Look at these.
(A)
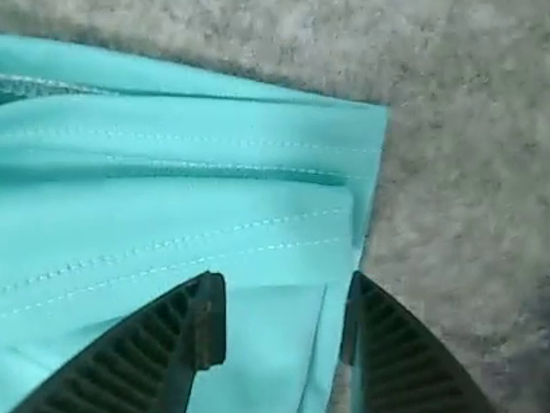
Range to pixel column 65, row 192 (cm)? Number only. 14.2
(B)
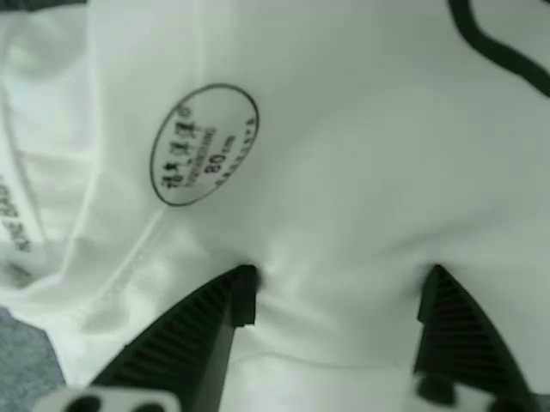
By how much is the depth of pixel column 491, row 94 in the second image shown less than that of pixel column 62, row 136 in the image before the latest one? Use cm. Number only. 4.4
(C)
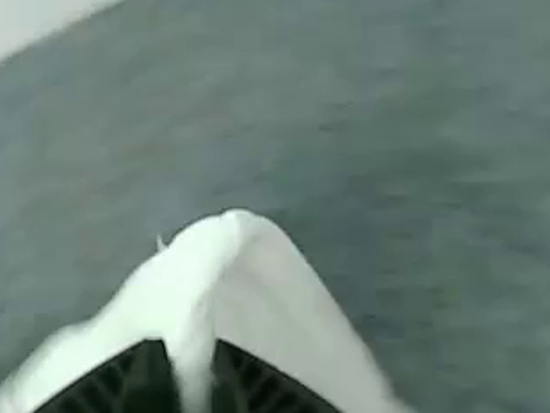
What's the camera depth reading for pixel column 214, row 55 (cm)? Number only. 45.1
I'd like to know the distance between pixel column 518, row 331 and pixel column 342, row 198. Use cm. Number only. 10.3
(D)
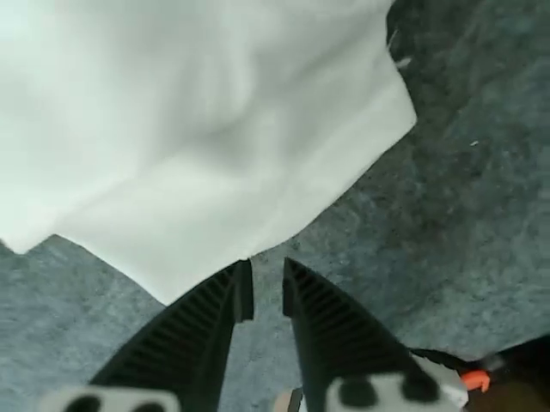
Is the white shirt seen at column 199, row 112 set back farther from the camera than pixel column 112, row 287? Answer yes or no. no
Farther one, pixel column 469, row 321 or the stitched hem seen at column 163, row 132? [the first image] pixel column 469, row 321
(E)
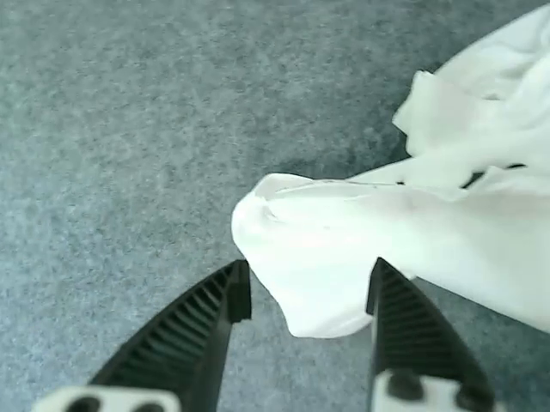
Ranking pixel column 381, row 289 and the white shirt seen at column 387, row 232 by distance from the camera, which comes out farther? white shirt seen at column 387, row 232
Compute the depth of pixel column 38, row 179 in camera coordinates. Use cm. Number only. 32.4
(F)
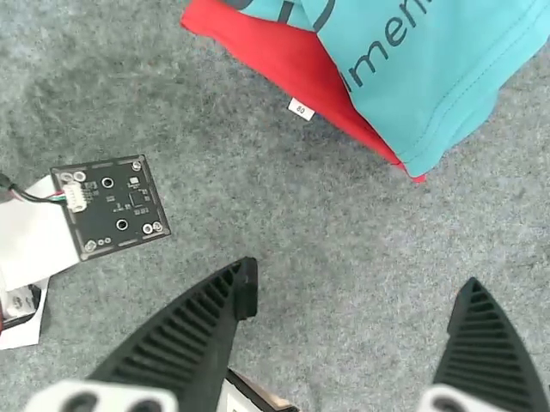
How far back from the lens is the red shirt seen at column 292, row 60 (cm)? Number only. 19.4
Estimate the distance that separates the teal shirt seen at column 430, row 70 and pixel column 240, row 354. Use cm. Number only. 21.6
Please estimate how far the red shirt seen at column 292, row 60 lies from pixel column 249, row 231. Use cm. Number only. 11.8
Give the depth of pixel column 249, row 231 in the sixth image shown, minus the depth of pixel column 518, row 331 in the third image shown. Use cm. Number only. -10.1
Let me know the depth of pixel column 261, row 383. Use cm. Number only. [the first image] 16.4
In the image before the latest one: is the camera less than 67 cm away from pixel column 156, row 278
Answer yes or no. yes
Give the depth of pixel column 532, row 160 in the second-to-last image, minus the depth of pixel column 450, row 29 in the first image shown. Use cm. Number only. 6.4
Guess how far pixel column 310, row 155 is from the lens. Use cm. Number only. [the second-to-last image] 27.4
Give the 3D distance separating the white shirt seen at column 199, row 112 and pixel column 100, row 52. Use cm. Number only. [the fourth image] 3.3
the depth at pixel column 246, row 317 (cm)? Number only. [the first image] 16.1
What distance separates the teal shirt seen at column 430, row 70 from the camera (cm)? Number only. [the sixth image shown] 19.5
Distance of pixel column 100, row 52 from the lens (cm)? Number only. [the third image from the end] 11.2
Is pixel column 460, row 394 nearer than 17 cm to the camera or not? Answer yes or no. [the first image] yes
